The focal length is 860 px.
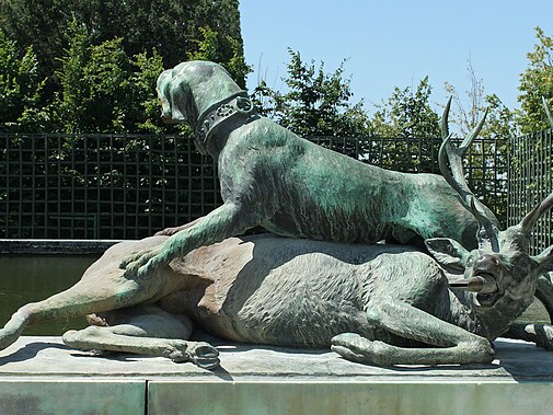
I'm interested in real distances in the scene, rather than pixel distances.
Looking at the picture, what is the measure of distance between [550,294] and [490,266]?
2.44 feet

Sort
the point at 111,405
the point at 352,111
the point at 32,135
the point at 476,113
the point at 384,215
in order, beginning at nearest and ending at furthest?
the point at 111,405 < the point at 384,215 < the point at 32,135 < the point at 352,111 < the point at 476,113

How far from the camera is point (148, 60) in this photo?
63.0ft

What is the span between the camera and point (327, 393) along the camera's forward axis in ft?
10.1

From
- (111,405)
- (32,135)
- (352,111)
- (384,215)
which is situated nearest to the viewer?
(111,405)

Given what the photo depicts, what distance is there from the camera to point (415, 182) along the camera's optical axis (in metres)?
3.82

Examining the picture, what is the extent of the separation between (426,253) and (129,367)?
1.34m

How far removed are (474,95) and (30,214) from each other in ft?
47.6

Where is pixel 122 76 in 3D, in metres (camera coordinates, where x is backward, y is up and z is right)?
(-18.20, 2.78, -3.27)

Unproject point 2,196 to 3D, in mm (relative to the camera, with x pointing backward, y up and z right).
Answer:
(-16711, 213, -5307)

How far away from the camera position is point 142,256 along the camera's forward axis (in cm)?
360

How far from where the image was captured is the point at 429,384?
10.1 ft

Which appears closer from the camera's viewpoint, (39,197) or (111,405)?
(111,405)

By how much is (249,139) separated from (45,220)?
1346cm

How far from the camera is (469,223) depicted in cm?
374

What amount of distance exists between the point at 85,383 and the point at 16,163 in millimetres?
14278

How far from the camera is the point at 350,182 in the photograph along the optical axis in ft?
12.2

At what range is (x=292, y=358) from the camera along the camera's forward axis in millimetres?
3308

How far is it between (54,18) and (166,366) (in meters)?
25.3

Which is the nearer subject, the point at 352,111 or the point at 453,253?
the point at 453,253

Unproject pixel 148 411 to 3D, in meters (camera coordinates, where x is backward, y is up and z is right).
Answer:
(-3.09, -0.72, -0.46)

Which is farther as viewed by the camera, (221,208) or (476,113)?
(476,113)

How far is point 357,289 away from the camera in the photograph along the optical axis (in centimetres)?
351
